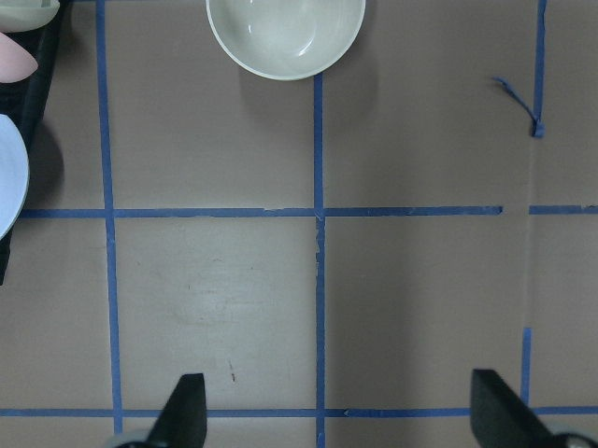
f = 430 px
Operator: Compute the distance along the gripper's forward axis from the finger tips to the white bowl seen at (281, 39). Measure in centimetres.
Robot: 33.4 cm
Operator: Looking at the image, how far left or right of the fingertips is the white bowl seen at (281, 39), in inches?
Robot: left 1.4 in
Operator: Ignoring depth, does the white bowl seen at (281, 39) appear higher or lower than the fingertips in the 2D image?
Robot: higher
